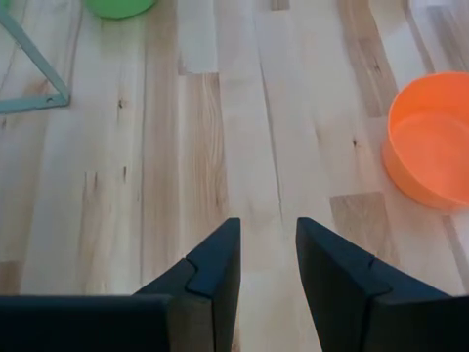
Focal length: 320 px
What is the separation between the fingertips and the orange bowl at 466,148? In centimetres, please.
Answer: approx. 26.8 cm
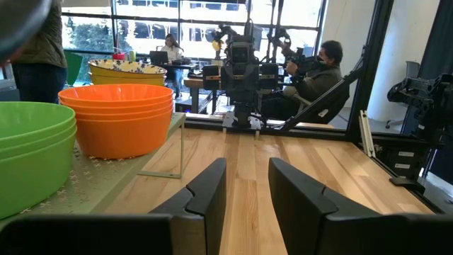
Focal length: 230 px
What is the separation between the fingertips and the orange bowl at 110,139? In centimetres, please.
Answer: approx. 17.1 cm
